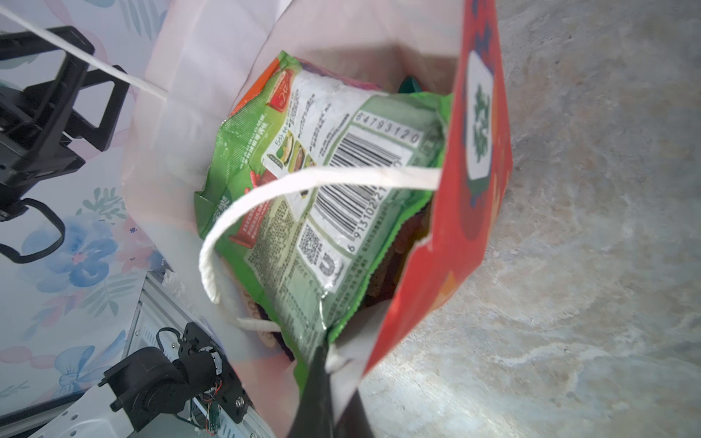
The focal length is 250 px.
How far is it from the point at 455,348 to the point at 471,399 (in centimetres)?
4.7

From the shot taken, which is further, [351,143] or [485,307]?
[485,307]

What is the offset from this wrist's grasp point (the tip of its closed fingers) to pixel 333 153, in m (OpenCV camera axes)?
(0.001, -0.074, 0.002)

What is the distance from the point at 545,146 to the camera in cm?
25.6

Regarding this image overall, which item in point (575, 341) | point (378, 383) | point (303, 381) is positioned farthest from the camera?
point (378, 383)

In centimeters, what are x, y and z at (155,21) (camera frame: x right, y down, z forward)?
(-35.6, -37.6, 50.0)

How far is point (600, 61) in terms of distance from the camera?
244 mm

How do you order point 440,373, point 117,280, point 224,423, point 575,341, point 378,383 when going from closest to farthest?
point 575,341 → point 440,373 → point 378,383 → point 224,423 → point 117,280

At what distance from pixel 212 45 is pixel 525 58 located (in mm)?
323

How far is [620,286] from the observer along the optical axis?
218mm

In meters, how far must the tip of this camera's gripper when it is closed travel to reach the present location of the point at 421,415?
0.268

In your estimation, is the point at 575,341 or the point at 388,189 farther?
the point at 575,341

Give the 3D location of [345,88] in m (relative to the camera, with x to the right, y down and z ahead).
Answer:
(0.006, -0.053, 0.107)

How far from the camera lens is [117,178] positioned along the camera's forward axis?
0.509 m

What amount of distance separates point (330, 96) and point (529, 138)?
265 millimetres

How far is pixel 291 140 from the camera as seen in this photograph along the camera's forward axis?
0.122 metres

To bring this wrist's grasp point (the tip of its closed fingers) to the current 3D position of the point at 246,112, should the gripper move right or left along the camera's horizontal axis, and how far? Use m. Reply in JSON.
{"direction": "left", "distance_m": 0.050}

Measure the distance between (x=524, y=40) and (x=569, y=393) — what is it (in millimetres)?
342

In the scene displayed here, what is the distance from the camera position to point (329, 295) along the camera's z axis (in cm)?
8.6

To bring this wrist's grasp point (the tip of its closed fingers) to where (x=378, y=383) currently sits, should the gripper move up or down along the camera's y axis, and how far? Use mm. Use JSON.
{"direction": "down", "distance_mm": 143}

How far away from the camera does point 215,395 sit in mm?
425

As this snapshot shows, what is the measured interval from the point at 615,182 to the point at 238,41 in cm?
33.7

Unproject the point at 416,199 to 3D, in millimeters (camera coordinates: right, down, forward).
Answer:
(25, -5, 73)

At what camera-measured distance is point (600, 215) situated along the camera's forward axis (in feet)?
0.754

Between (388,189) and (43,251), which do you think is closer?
(388,189)

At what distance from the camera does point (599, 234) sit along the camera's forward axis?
0.229m

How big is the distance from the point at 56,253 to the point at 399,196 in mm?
675
